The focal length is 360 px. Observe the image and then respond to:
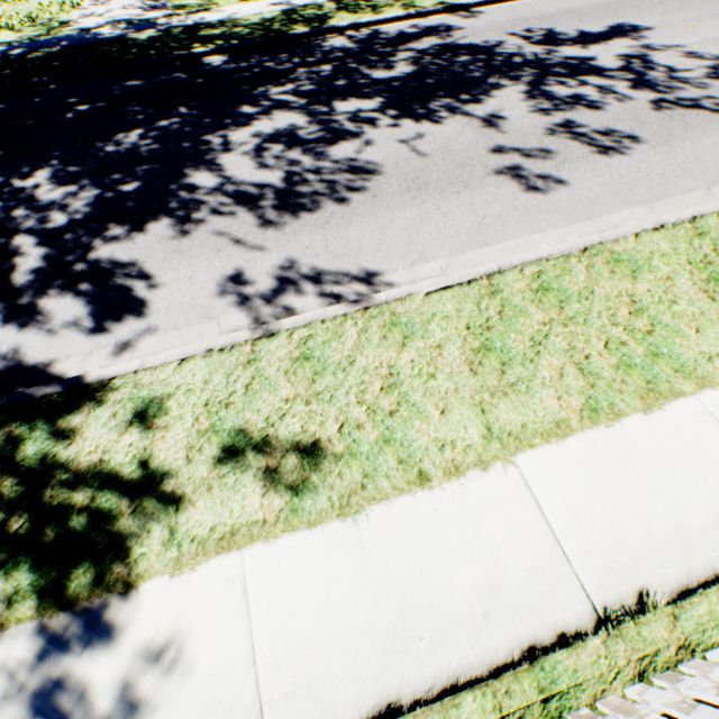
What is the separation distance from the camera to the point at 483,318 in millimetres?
3736

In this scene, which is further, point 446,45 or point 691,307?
point 446,45

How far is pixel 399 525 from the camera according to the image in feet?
8.95

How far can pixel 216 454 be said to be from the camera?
3107mm

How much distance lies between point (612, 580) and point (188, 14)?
50.2 ft

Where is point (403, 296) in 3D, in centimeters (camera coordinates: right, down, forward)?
(49, -70, 397)

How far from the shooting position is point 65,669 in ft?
7.79

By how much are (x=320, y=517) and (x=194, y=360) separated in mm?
2038

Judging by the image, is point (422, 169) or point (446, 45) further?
point (446, 45)

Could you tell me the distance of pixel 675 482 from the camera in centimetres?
278

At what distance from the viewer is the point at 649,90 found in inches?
252

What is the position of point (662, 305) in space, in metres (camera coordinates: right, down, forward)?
(3.11, -0.56, 3.70)

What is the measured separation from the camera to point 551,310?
3742 mm

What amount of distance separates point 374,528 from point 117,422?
2.53 metres

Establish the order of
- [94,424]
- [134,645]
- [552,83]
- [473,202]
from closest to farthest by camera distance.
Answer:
[134,645]
[94,424]
[473,202]
[552,83]

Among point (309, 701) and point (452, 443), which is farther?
point (452, 443)

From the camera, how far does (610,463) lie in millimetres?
2883

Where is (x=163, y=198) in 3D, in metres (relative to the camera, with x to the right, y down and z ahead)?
(-2.97, -2.45, 5.45)

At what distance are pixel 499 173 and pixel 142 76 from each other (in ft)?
27.6

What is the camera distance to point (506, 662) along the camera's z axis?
2.27 m

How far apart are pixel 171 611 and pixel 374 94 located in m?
8.34

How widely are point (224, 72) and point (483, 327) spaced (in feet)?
28.3

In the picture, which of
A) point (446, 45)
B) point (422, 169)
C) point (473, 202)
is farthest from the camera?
point (446, 45)
